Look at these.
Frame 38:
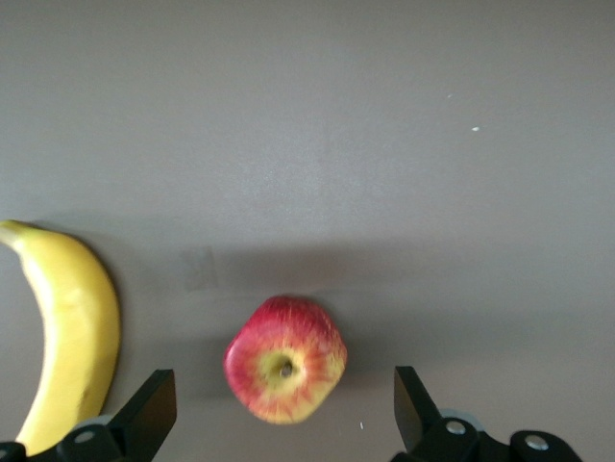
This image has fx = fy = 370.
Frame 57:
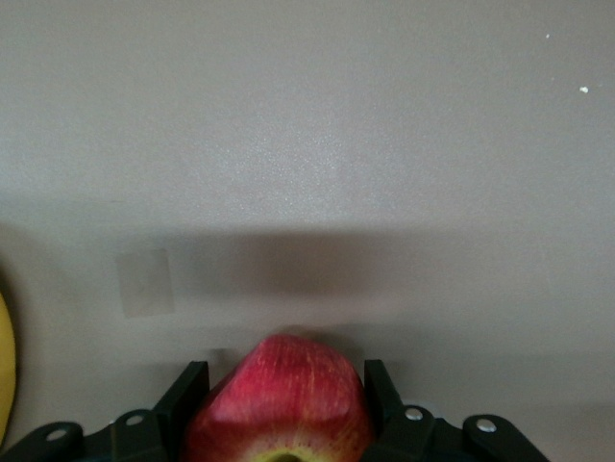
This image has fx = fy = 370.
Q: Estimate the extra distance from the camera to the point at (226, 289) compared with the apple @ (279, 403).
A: ~47 mm
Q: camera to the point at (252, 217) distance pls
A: ~166 mm
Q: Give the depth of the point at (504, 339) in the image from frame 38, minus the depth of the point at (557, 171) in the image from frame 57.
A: 98 mm
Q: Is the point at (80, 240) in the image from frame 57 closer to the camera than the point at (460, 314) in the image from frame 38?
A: yes
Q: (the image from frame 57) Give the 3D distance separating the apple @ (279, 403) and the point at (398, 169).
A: ~107 mm
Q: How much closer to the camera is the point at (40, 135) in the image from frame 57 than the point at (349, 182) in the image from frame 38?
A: 95 mm
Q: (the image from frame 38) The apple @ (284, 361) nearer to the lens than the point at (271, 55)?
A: yes
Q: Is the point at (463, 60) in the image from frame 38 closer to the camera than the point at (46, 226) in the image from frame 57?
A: no
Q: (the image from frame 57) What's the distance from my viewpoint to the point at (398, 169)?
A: ~165 mm
